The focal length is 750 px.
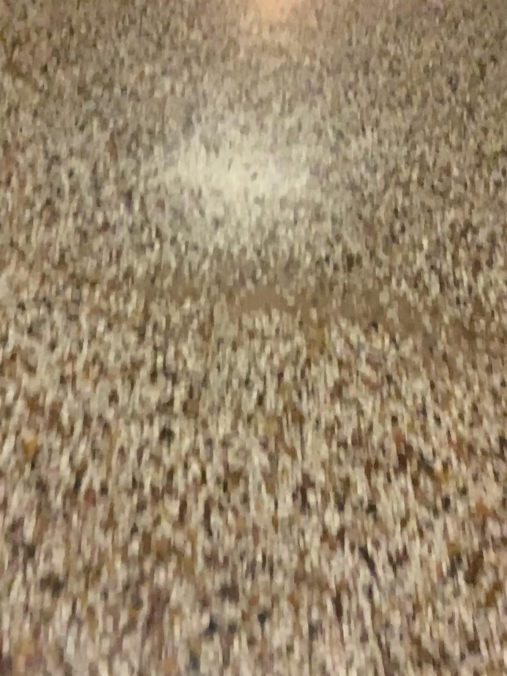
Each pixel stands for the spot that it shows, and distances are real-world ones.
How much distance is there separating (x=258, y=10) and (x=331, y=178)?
2.61 ft

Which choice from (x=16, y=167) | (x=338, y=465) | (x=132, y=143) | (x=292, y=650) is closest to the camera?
(x=292, y=650)

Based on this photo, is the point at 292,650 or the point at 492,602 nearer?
the point at 292,650

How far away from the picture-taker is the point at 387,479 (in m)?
1.36

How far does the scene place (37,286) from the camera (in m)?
1.48

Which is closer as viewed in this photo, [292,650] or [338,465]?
[292,650]

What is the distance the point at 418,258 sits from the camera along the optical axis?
1.73 metres

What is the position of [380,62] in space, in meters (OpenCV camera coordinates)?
(0.38, -0.83, 2.22)

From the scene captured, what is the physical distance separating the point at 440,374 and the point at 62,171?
37.5 inches

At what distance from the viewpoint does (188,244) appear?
5.35 ft

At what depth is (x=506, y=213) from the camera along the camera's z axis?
1887 millimetres

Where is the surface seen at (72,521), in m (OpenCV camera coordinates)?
(-0.29, 0.29, 1.21)

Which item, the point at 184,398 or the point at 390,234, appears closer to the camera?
the point at 184,398

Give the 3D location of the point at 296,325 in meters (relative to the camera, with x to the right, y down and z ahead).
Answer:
(0.09, -0.03, 1.54)

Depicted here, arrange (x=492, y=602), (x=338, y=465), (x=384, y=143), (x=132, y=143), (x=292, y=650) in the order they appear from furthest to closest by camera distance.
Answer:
(x=384, y=143) > (x=132, y=143) > (x=338, y=465) > (x=492, y=602) > (x=292, y=650)

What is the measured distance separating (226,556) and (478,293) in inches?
33.6

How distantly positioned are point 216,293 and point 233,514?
485mm

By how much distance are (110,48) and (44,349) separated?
1042 mm

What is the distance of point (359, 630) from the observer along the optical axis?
1189 mm

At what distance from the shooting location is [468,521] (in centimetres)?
133

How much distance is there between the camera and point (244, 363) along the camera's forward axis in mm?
1458

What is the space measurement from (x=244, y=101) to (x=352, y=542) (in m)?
1.22

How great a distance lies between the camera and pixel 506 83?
2.27 meters
